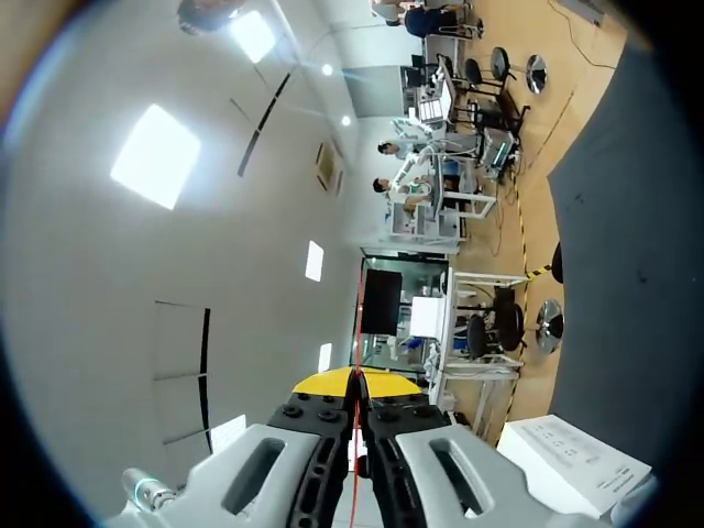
### Quick one: depth of the spot at (334, 152)?
A) 729 centimeters
B) 414 centimeters
B

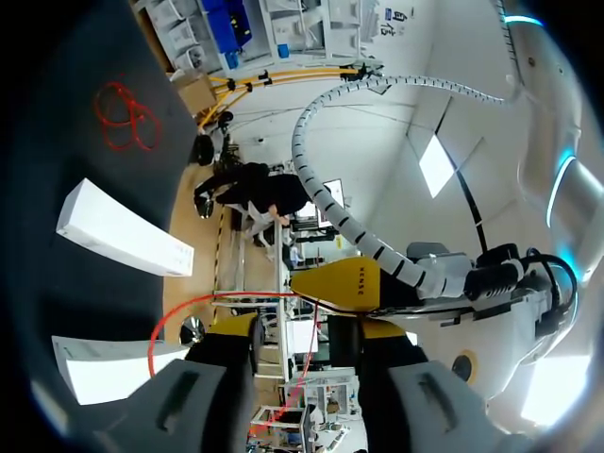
### Quick one: depth of the spot at (152, 193)?
A) 19 centimeters
B) 36 centimeters
B

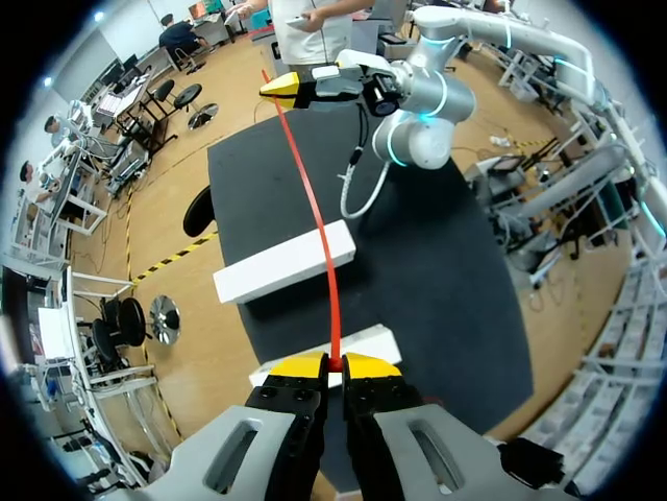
### Quick one: depth of the spot at (477, 139)?
A) 144 centimeters
B) 91 centimeters
A

